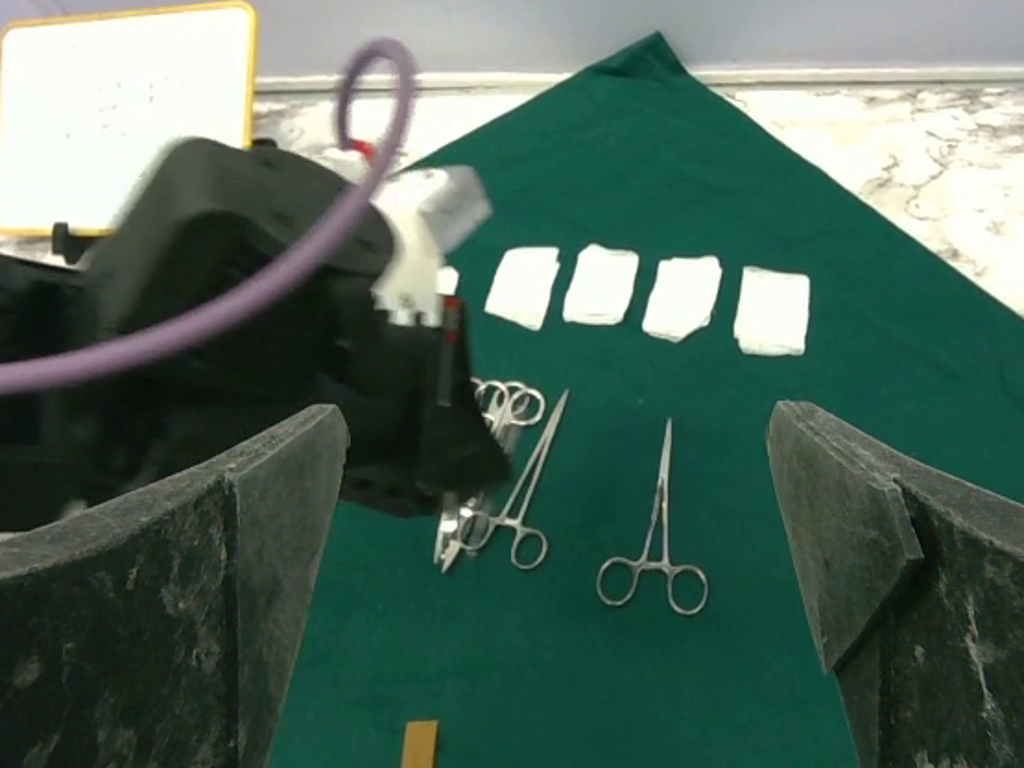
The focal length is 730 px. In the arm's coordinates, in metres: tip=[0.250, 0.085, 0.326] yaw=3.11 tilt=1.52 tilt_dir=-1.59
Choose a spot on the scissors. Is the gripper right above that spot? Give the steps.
Scissors: pixel (644, 564)
Where the gripper would land: (675, 693)
Gap right in the picture ≈ -0.011 m
Gap up in the picture ≈ 0.073 m
Picture right, in the arm's axes = (cos(yaw), sin(yaw)) = (cos(3.11), sin(3.11)) = (-1.000, 0.032)
Picture up, in the arm's axes = (-sin(yaw), cos(yaw)) = (-0.032, -1.000)
Move = gap right × picture right + gap up × picture up = -0.011 × (-1.000, 0.032) + 0.073 × (-0.032, -1.000) = (0.009, -0.073) m
New position = tip + move = (0.250, 0.085) + (0.009, -0.073) = (0.259, 0.012) m
Length of the move = √(0.009² + (-0.073)²) = 0.074 m
Lined up (within 0.02 m)? 0.074 ≥ 0.02, so no
